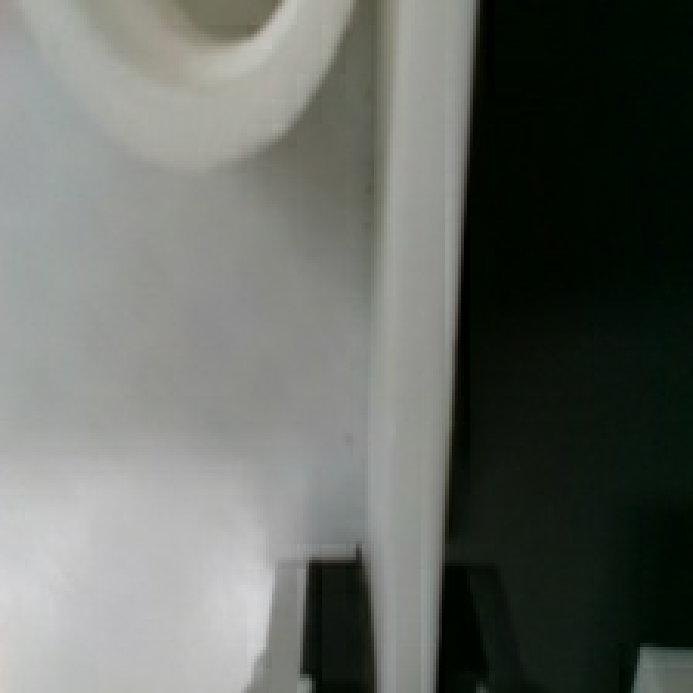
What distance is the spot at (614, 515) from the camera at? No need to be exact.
103 millimeters
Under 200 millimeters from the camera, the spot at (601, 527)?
Yes
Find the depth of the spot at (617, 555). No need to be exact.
105 millimeters
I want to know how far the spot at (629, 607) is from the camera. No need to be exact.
108 millimeters
